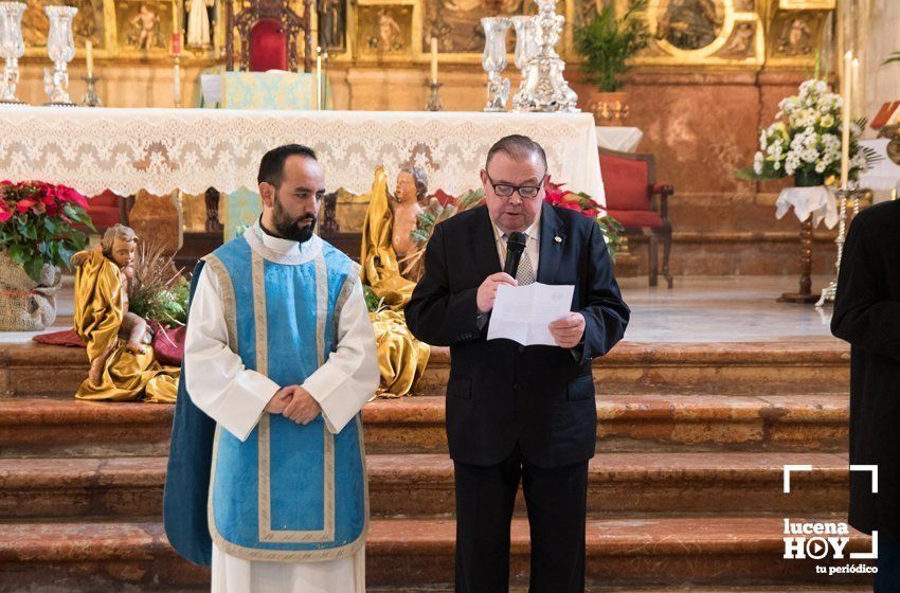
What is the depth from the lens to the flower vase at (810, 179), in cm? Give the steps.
Edge pixels: (793, 178), (823, 177)
True span across the line of sight ≈ 21.3 cm
Apparent span = √((823 − 793)² + (178 − 177)²) = 30 px
Focal length ≈ 1190 px
Distance from the camera = focal length × true span ÷ apparent span = 1190 × 21.3 ÷ 30 = 844.9 cm
